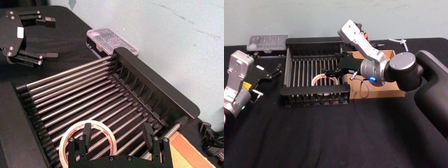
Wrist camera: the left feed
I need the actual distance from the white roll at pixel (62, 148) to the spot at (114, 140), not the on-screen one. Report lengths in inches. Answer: approx 3.3 in
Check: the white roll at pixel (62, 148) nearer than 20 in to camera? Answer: yes
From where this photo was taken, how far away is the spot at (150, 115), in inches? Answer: Its depth is about 11.8 in.
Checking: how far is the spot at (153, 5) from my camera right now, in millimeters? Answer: It's 325 mm away.
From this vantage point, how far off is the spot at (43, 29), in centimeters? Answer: Roughly 49.3 cm from the viewpoint.
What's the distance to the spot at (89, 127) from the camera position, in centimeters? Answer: 17.2 cm from the camera.
